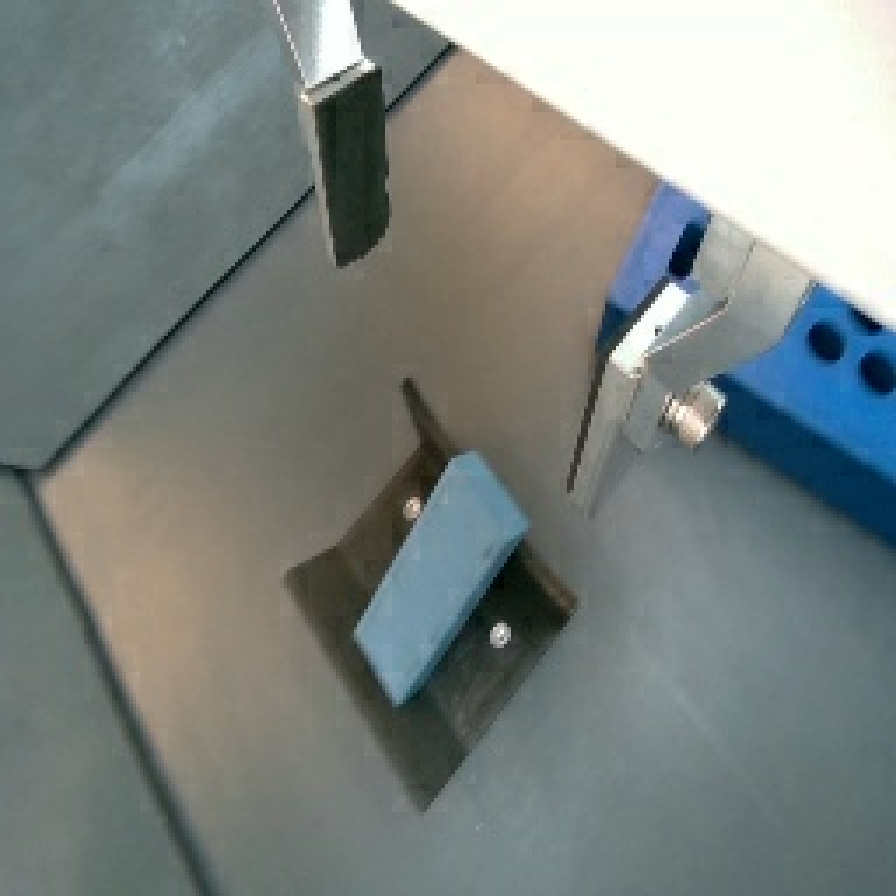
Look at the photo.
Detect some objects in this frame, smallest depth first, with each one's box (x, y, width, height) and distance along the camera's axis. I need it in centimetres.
- blue plastic block with holes: [354, 452, 174, 255], 25.4 cm
- blue plastic block with holes: [602, 186, 294, 356], 27.6 cm
- dark metal tray: [287, 382, 291, 426], 31.4 cm

